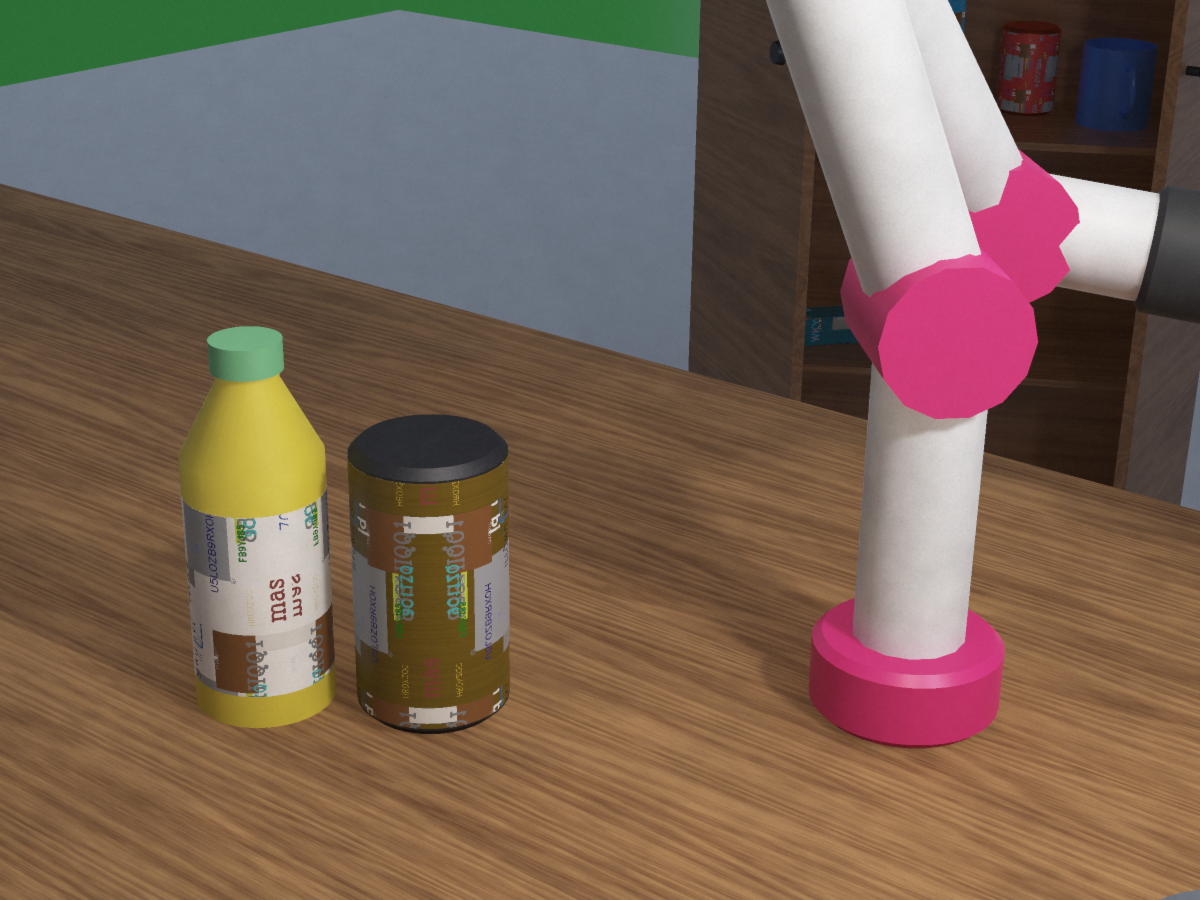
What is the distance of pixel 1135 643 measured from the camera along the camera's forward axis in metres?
0.89

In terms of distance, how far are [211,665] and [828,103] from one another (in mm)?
344

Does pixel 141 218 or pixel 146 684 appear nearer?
pixel 146 684

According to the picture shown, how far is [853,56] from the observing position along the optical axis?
69.9 centimetres

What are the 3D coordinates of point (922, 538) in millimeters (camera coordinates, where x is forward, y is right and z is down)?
(779, 131, 36)

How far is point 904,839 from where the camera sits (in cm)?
74.1

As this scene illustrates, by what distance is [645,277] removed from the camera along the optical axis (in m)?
3.86

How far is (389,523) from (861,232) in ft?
0.72

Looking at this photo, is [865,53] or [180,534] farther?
[180,534]

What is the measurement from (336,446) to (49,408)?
18.5 centimetres

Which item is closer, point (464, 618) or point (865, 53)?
point (865, 53)

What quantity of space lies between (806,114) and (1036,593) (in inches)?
12.44

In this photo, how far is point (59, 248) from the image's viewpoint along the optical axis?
4.721 feet

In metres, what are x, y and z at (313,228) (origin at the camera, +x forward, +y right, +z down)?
(4.145, -0.620, -0.479)

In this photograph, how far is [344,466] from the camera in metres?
1.07

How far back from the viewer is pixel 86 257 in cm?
141.9

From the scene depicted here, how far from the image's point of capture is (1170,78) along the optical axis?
200.4 centimetres

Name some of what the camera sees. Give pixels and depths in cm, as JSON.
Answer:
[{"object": "bottle", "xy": [257, 541], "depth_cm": 77.7}]
